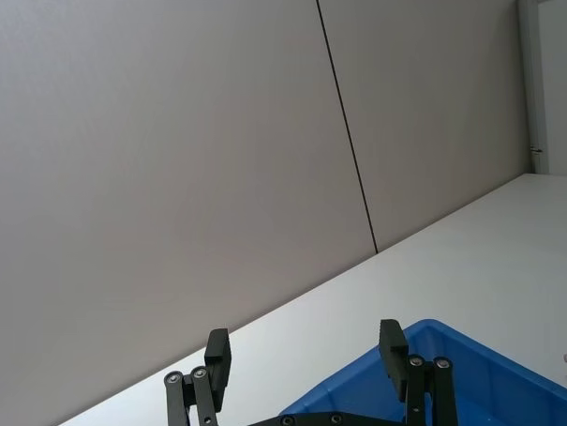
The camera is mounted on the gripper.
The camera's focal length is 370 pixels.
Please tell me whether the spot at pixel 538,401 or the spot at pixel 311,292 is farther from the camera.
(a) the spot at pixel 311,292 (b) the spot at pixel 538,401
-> (a)
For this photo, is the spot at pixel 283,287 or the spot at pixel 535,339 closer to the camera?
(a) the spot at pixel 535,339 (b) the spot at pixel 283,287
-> (a)
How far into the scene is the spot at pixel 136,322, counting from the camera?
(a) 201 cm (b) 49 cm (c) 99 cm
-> (b)
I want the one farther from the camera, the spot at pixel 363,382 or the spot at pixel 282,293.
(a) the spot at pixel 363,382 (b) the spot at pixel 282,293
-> (b)
